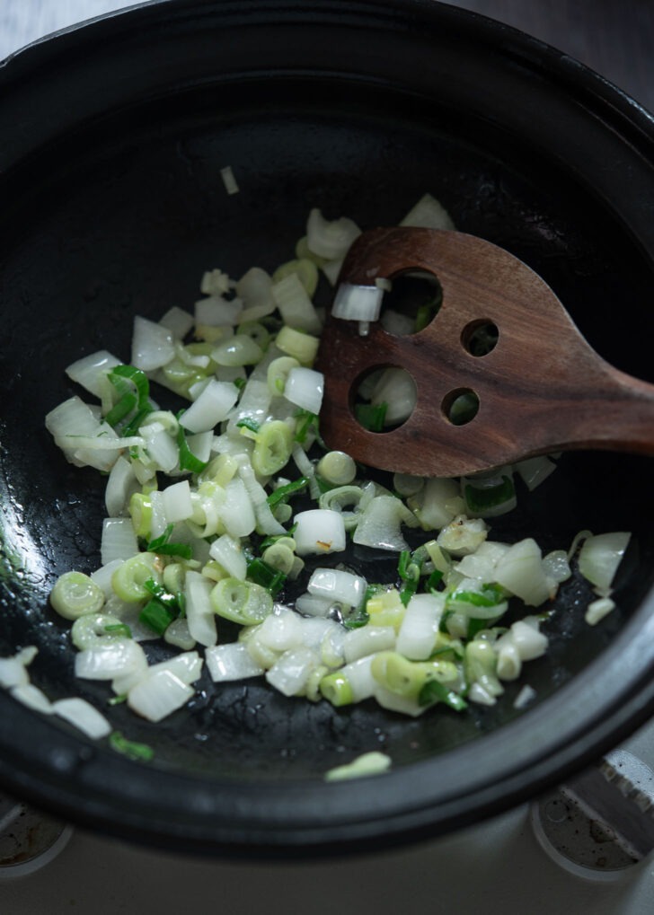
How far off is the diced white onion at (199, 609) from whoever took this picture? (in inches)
15.6 inches

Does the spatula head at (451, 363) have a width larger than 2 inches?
yes

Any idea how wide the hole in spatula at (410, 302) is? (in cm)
1.9 centimetres

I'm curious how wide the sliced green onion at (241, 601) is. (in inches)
0.5 inches

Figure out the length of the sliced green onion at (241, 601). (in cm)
1.8 centimetres

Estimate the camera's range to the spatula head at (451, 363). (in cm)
40.6 centimetres

